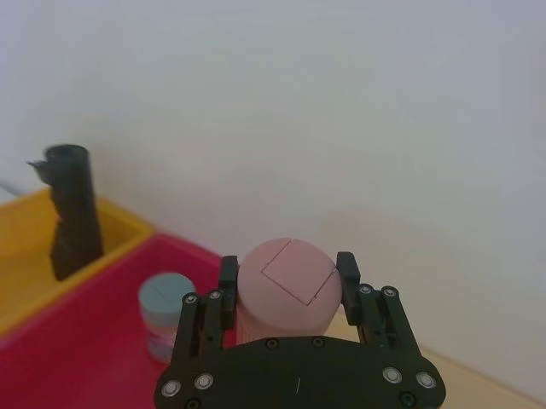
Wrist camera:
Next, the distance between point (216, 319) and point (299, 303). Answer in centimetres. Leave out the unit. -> 3.8
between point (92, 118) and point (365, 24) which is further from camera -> point (92, 118)
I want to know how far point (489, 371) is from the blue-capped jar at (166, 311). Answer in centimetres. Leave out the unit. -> 29.2
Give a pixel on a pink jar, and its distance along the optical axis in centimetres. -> (286, 294), 15.5 cm
